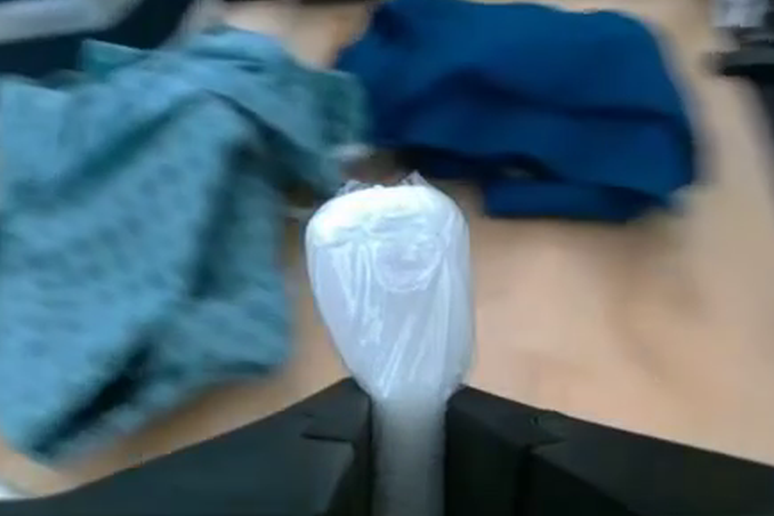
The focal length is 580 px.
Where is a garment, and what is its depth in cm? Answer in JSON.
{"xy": [525, 100], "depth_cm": 35.3}
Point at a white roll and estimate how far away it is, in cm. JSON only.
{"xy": [387, 232], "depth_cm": 9.3}
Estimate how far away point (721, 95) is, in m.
0.430
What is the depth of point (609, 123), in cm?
34.0
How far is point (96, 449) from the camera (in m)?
0.294
